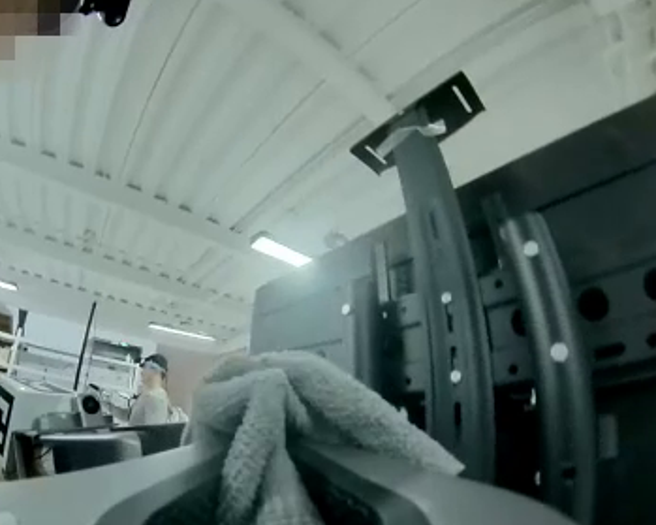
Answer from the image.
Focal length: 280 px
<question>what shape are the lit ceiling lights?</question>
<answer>long rectangles</answer>
<question>Who is nearer to the camera, the spot at (x=410, y=392) or the grey cloth at pixel (x=279, y=467)?</question>
<answer>grey cloth at pixel (x=279, y=467)</answer>
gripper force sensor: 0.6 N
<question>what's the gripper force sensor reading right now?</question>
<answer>0.6 N</answer>
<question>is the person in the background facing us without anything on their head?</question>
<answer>no, the person in the background has a dark cap on.</answer>
<question>Depth to the spot at (x=218, y=49), please. Report lengths in centimetres. A rough figure will do.</question>
<answer>122</answer>
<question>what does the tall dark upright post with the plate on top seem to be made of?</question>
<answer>metal, by the look of it</answer>
<question>Which is closer to where the photo was taken from, the spot at (x=267, y=326) or the spot at (x=437, y=298)?</question>
<answer>spot at (x=437, y=298)</answer>
<question>Estimate the camera's range to the spot at (x=318, y=187). Report lengths in centimetres. A rough figure will do.</question>
<answer>215</answer>
